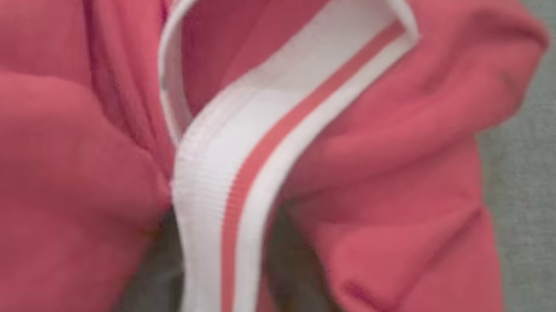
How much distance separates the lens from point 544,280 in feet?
0.353

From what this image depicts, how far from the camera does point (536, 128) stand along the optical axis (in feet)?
0.403

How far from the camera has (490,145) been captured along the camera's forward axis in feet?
0.393

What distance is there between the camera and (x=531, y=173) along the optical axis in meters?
0.118

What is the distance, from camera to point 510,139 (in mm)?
121
